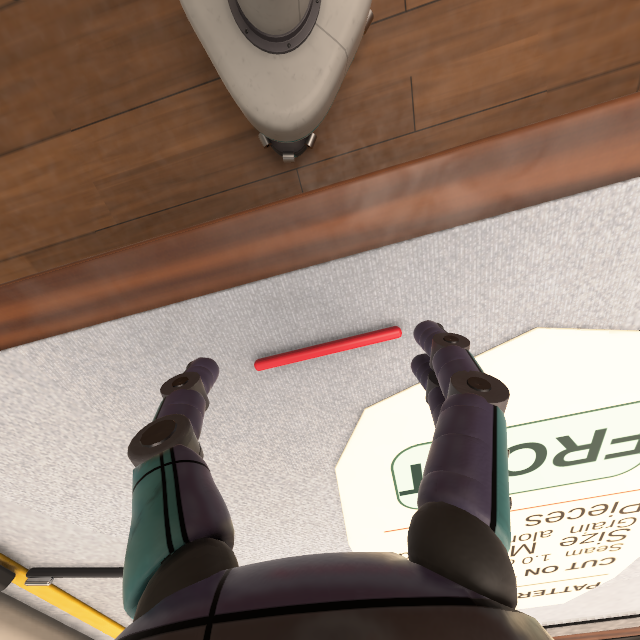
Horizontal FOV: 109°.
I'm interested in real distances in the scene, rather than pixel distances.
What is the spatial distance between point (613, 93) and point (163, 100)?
1414mm

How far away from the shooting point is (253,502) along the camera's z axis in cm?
29.2

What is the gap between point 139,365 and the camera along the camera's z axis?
0.206 meters

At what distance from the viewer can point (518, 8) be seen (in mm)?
645

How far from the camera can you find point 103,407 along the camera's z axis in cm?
22.5

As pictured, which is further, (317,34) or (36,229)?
(36,229)

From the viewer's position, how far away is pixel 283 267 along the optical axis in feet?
0.592

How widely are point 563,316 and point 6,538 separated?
71.5 cm

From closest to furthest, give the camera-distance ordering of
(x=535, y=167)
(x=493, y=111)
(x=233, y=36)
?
(x=535, y=167) → (x=233, y=36) → (x=493, y=111)

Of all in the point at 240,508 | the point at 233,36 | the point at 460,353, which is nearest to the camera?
the point at 460,353

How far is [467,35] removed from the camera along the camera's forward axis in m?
0.665

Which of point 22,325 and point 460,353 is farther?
point 22,325

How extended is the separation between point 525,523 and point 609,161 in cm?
43.5

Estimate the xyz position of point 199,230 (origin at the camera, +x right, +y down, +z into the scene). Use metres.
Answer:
(-0.089, -0.066, 0.168)

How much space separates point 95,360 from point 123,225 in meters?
0.919

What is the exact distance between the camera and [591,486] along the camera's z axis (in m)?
0.289

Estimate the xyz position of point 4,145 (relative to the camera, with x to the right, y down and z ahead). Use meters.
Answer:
(-1.027, -0.568, 0.745)

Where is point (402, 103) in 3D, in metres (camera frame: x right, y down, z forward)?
(0.261, -0.684, 0.724)

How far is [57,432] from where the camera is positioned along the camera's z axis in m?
0.237

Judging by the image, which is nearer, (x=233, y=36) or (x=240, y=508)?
(x=240, y=508)

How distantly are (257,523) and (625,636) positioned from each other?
3.232ft

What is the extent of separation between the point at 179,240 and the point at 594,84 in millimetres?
1295

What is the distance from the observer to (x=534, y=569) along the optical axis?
14.87 inches
